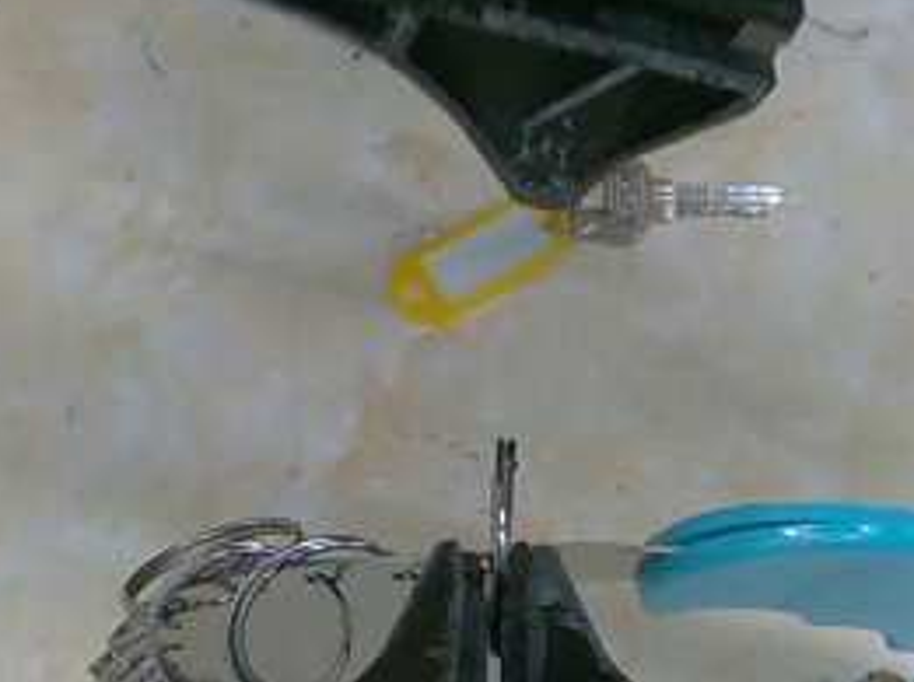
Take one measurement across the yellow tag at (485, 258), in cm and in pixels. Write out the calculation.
Actual span ≈ 4.8 cm
Edge pixels: (393, 305), (565, 219)
Span in pixels = √((565 - 393)² + (305 - 219)²) = 192 px
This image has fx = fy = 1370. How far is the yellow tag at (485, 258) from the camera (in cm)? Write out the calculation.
Depth = focal length · actual span / span in pixels = 1370 · 4.8 / 192 = 34.2 cm
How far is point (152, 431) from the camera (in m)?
0.332
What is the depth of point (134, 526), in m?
0.322
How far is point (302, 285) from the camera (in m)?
0.344
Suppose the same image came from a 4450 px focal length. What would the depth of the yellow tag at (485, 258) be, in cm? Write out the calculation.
Depth = focal length · actual span / span in pixels = 4450 · 4.8 / 192 = 111.2 cm
